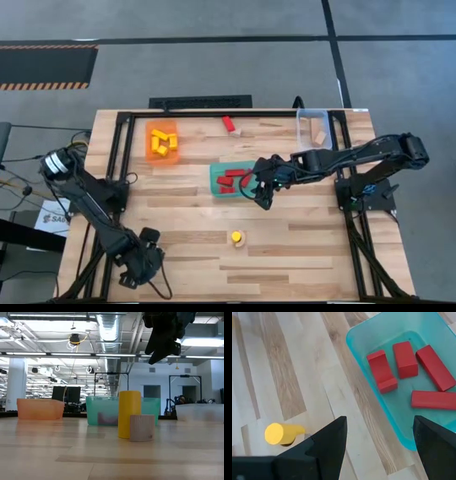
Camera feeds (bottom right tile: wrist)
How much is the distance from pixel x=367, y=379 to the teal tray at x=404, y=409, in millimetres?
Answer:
~83 mm
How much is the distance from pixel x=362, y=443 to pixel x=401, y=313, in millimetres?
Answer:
~210 mm
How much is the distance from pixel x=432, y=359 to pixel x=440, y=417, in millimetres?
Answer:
~90 mm
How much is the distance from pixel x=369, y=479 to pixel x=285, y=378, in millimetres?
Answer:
~235 mm
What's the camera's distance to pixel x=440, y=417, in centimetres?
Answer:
~23.5 cm
